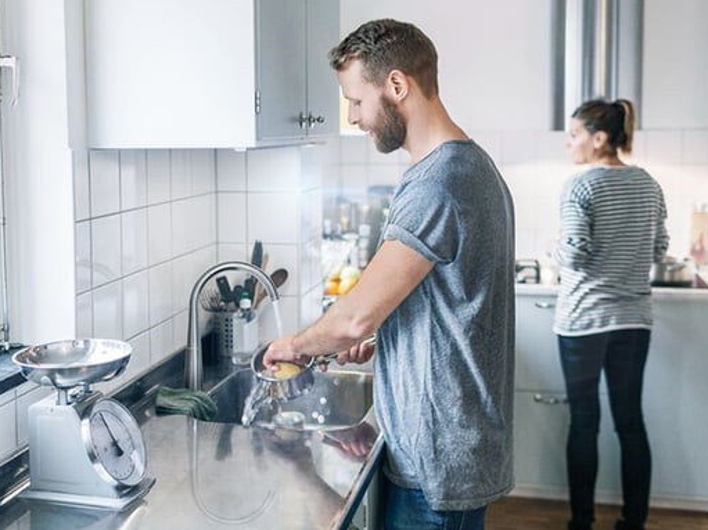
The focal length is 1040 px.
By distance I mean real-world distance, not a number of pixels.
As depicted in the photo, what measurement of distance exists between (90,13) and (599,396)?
2.46 meters

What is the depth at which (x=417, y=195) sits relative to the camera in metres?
1.89

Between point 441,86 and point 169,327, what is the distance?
215 centimetres

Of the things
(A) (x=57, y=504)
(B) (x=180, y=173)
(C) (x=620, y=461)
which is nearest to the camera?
(A) (x=57, y=504)

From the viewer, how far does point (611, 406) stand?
149 inches

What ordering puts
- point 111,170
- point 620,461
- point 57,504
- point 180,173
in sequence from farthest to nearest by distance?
point 620,461 > point 180,173 > point 111,170 > point 57,504

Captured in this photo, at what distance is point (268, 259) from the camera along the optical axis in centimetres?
303

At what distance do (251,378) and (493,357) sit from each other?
0.99m

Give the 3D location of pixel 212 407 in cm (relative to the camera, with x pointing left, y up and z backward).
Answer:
(34, -34, -247)

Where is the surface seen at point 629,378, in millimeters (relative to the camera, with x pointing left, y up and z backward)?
(-978, -404, -3725)

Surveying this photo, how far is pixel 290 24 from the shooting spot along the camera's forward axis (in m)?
2.46

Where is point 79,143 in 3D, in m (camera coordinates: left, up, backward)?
(0.57, 0.26, -2.15)

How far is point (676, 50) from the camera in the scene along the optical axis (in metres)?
4.28

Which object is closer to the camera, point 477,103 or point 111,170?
point 111,170

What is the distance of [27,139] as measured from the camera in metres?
2.10

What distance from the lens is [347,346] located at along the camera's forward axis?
1986 millimetres

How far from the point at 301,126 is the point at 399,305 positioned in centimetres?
81

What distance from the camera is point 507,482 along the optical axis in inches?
81.3

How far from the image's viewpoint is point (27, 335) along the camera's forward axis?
2134 millimetres

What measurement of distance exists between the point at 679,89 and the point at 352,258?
1503 millimetres

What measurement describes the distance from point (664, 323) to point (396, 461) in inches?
85.4

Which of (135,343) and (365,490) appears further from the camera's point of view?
(135,343)

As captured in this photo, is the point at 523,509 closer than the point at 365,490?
No
